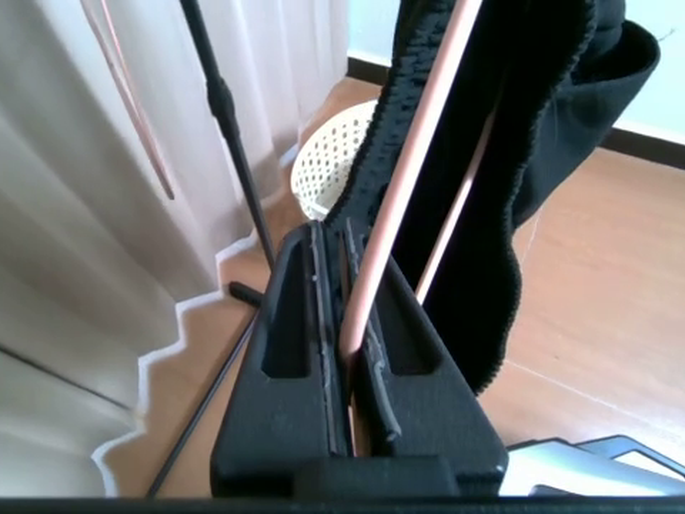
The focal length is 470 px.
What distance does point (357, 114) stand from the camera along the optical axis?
52.89 inches

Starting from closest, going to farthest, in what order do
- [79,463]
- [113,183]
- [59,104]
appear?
[59,104]
[113,183]
[79,463]

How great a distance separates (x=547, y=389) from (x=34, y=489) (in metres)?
1.21

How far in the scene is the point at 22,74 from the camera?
2.043 ft

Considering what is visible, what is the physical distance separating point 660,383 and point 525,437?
0.36 m

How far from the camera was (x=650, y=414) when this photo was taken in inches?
46.72

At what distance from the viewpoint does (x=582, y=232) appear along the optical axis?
146.5cm

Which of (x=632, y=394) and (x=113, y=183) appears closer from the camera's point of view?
(x=113, y=183)

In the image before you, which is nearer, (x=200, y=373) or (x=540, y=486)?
(x=540, y=486)

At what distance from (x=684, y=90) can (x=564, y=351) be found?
2.693 feet

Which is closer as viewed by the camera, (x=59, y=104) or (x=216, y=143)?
(x=59, y=104)

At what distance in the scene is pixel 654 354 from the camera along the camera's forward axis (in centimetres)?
126.0

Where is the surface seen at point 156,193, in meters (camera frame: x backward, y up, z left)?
(-0.952, 0.135, 0.396)

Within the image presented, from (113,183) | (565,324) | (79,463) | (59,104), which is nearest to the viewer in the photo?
(59,104)

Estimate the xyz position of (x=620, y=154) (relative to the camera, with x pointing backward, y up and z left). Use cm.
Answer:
(-159.9, 33.1, -89.1)

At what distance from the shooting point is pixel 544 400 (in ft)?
3.99

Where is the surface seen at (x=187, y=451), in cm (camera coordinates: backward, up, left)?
(-117.4, -50.7, 40.5)

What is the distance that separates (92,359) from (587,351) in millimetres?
1226

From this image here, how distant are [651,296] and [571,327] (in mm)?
237

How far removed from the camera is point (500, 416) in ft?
3.94

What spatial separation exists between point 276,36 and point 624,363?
1229 mm

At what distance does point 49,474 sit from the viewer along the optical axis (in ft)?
3.17

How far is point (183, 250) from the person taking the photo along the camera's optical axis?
1.15 meters
